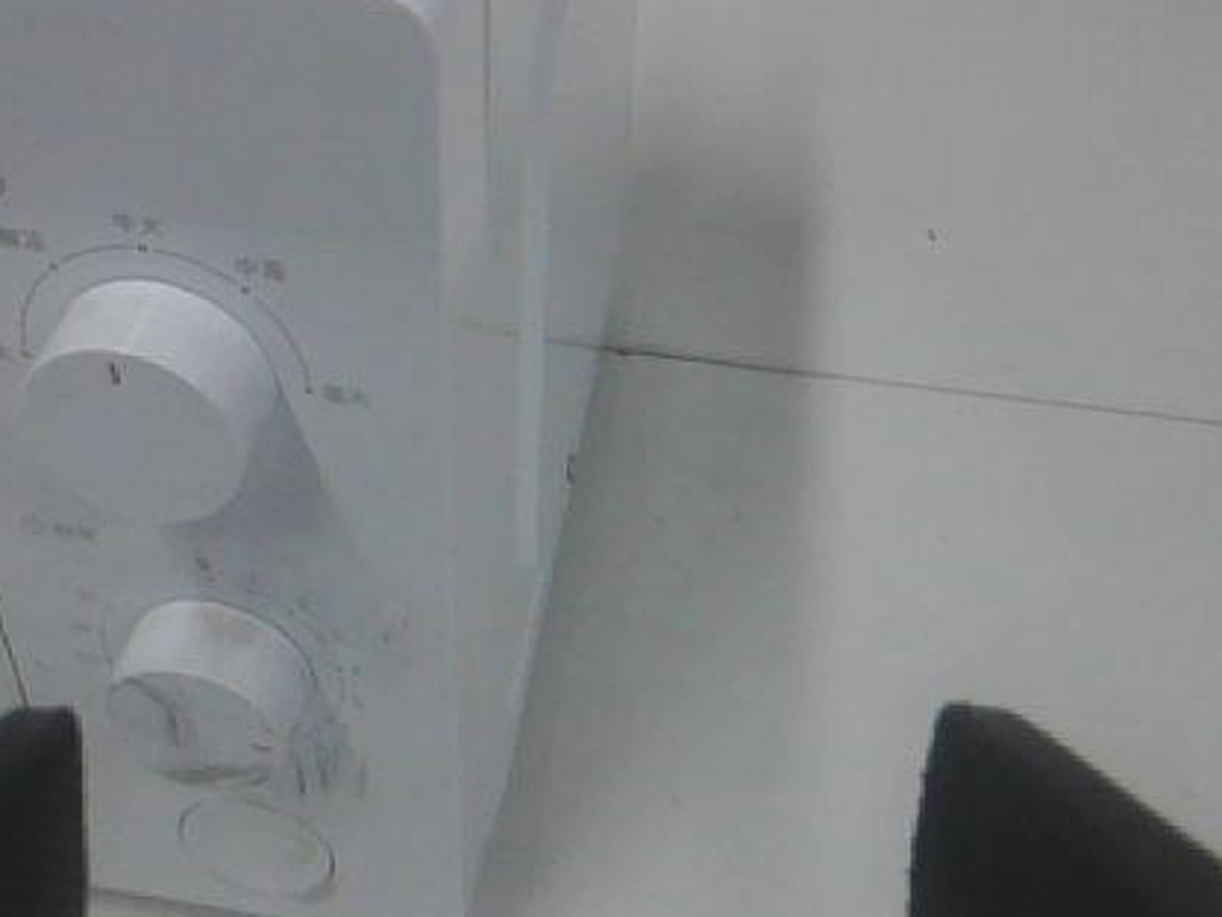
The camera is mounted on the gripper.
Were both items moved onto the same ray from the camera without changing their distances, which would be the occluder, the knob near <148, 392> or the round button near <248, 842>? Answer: The knob.
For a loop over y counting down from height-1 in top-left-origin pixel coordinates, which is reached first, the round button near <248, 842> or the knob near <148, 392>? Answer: The round button.
